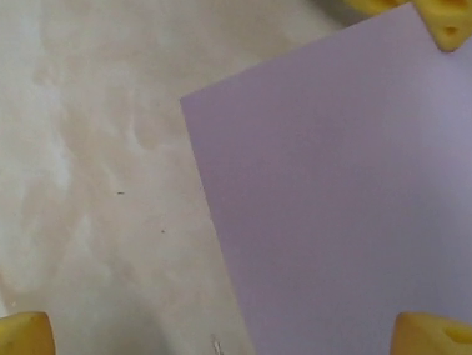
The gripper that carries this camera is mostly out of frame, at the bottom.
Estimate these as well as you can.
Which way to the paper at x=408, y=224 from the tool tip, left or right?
For alignment with the paper at x=408, y=224, the direction of travel is right.
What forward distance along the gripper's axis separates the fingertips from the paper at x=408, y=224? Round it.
Projected onto the approach axis, the distance from the fingertips to the paper at x=408, y=224 comes to 5 centimetres.
